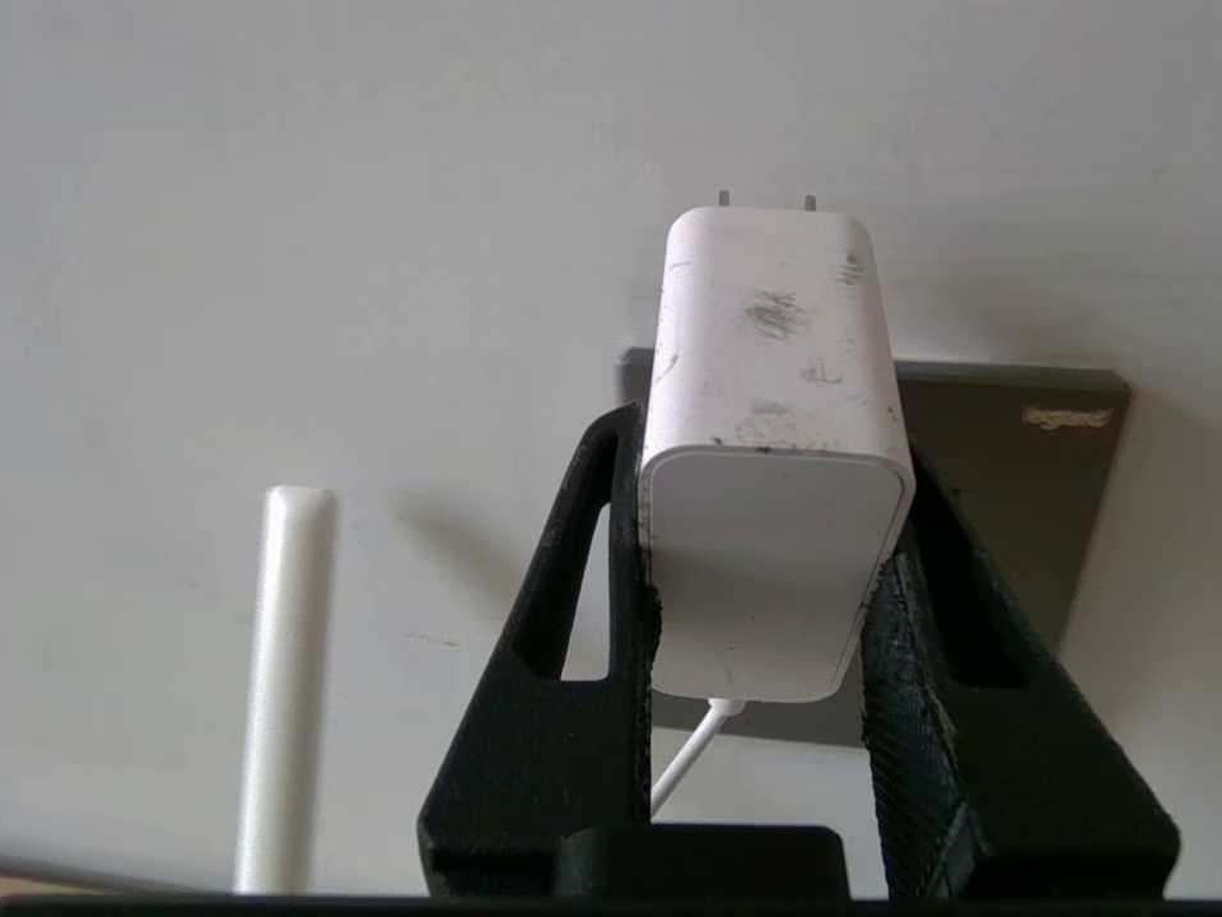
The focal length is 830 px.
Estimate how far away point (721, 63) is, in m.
0.117
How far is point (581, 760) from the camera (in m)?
0.072
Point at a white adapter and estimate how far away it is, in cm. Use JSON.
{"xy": [778, 482], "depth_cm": 9.0}
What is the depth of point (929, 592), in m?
0.095
